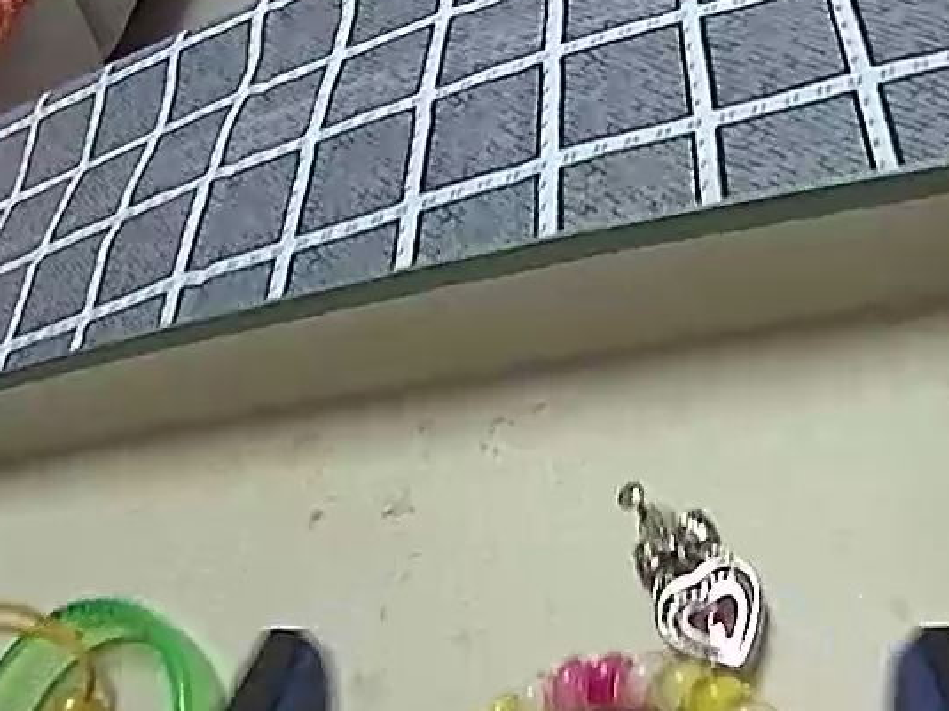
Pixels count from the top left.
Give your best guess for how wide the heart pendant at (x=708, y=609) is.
0.019 metres
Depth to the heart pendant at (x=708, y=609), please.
0.181 metres
